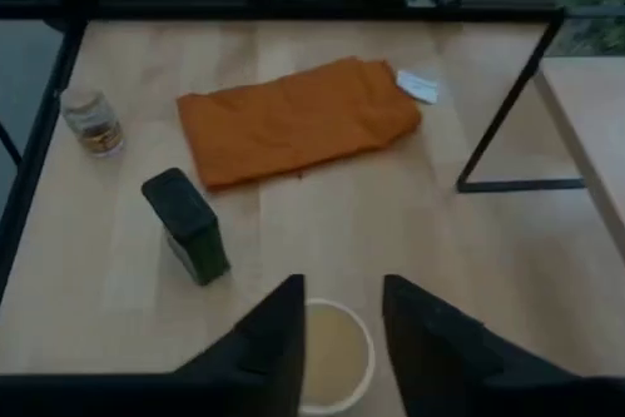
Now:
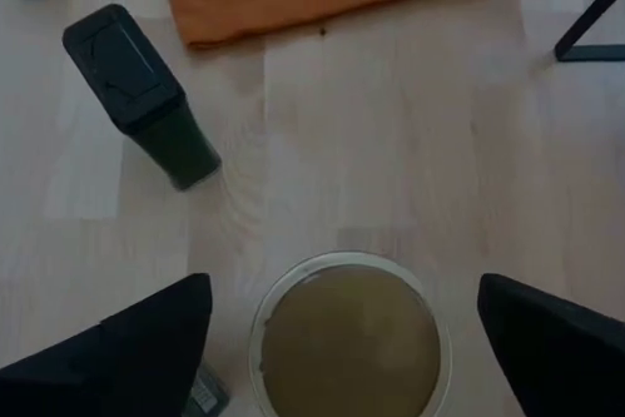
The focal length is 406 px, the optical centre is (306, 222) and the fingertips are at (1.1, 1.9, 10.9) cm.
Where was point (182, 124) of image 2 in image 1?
[213, 239]
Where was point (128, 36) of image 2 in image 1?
[183, 186]
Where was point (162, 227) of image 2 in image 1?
[187, 313]
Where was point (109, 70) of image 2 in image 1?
[171, 206]
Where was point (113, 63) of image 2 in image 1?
[174, 202]
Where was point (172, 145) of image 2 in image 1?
[204, 253]
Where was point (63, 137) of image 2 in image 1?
[115, 249]
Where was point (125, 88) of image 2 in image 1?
[180, 216]
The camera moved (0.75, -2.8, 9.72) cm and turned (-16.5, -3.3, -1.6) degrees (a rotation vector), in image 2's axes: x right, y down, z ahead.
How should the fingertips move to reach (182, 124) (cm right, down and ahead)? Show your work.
Match in image 1: (213, 239)
Lens distortion: small
With the camera's turn undone = (213, 239) rotated by (16.5, 3.3, 1.6) degrees = (236, 118)
Parallax in x = 236 − 182 = 54 px
Pixels from centre = 236 − 306 = -70 px
Depth = (focal length × move right − pixels from centre × move ahead) / parallax = (406 × 0.75 − (-70) × 9.72) / 54 = (304.5 − (-680.4)) / 54 = 984.9 / 54 = 18.2 cm
Right of the camera = (x − centre x) × depth / focal length = (182 − 306) × 18.2 / 406 = -5.6 cm
Down from the camera = (y − centre y) × depth / focal length = (124 − 222) × 18.2 / 406 = -4.4 cm
From the fingertips = (right, down, depth) − fingertips = (-5.6, -4.4, 18.2) − (1.1, 1.9, 10.9) = (-6.7, -6.3, 7.3) cm
Between the fingers? no
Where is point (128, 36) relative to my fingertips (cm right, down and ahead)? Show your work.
Match in image 1: (183, 186)
Lens distortion: small
With the camera's turn undone = (183, 186) rotated by (16.5, 3.3, 1.6) degrees = (203, 60)
Parallax in x = 203 − 128 = 75 px
Pixels from centre = 203 − 306 = -103 px
Depth = (focal length × move right − pixels from centre × move ahead) / parallax = (406 × 0.75 − (-103) × 9.72) / 75 = (304.5 − (-1001.16)) / 75 = 1305.66 / 75 = 17.4 cm
Right of the camera = (x − centre x) × depth / focal length = (128 − 306) × 17.4 / 406 = -7.6 cm
Down from the camera = (y − centre y) × depth / focal length = (36 − 222) × 17.4 / 406 = -8.0 cm
From the fingertips = (right, down, depth) − fingertips = (-7.6, -8.0, 17.4) − (1.1, 1.9, 10.9) = (-8.7, -9.9, 6.5) cm
Between the fingers? no
